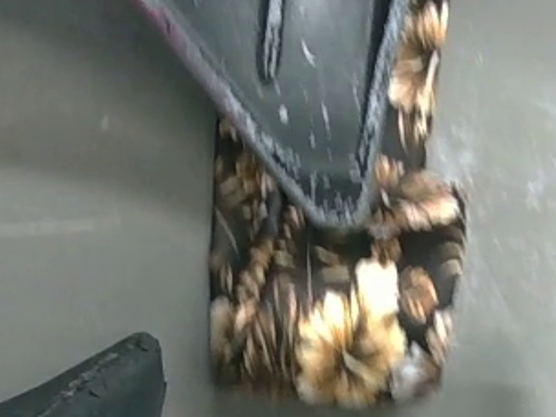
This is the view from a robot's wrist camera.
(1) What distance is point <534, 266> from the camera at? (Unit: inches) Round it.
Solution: 7 in
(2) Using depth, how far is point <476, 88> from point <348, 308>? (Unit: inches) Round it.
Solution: 3 in
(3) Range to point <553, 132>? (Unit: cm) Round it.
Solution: 18 cm
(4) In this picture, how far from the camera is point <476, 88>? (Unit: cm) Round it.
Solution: 18 cm
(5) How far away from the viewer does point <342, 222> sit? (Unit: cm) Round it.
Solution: 15 cm
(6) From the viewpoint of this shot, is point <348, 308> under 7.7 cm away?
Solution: nope
